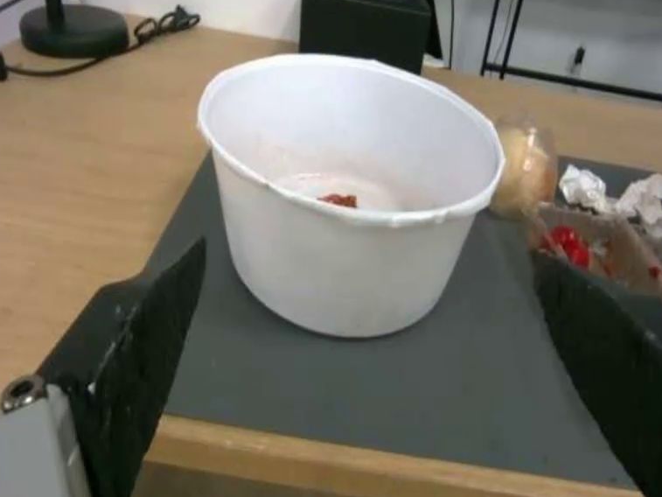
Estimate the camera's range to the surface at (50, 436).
Depth: 66 mm.
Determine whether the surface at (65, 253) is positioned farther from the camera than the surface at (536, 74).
no
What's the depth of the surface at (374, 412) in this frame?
Maybe 262 mm.
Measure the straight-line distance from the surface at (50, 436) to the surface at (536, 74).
3316 mm or so.
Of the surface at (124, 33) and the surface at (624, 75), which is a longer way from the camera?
I think the surface at (624, 75).
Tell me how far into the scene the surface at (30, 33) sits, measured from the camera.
I'd say 603 mm.
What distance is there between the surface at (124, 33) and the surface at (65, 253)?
Best guess: 416 mm.
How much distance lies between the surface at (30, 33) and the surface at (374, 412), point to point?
It comes to 641 mm.
